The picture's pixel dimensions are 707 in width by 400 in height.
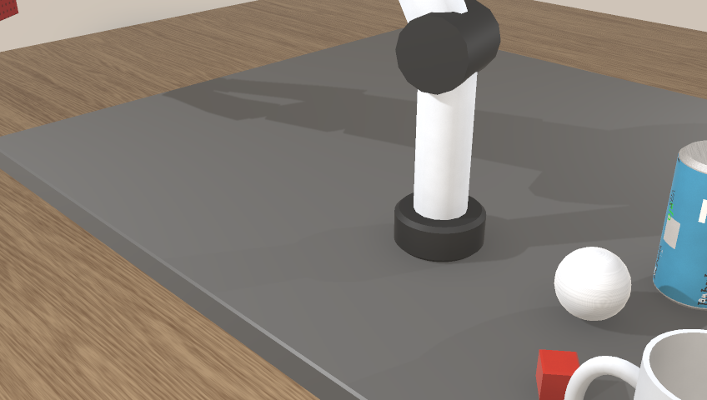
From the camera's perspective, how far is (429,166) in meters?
0.651

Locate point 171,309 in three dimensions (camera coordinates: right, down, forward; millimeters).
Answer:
(-516, 311, 2171)

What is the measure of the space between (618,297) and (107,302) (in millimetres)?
1880

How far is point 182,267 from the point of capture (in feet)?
2.189

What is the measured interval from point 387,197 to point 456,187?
0.454ft

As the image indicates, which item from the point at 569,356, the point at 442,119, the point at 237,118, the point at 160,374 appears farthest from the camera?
the point at 160,374

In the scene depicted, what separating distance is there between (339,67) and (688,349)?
33.61 inches

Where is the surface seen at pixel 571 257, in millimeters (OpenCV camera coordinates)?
(166, 44, 584)

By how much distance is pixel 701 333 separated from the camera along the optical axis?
15.54 inches

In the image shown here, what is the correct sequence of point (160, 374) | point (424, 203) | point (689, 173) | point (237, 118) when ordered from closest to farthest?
point (689, 173) < point (424, 203) < point (237, 118) < point (160, 374)

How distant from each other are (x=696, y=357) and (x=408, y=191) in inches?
16.79

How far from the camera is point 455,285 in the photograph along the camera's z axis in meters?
0.641

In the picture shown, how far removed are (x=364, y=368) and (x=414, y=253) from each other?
15.5 centimetres

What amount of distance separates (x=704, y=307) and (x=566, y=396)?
239 millimetres

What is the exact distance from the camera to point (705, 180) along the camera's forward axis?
1.842ft

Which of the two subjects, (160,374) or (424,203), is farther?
(160,374)

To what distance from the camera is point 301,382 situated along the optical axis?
57.0cm

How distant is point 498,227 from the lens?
730mm

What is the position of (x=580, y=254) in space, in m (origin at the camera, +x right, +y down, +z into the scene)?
(0.172, 0.041, 0.581)

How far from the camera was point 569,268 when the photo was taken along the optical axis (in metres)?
0.578

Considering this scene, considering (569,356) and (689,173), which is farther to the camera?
(689,173)

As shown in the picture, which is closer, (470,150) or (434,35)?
(434,35)

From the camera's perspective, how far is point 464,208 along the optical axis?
67.7cm
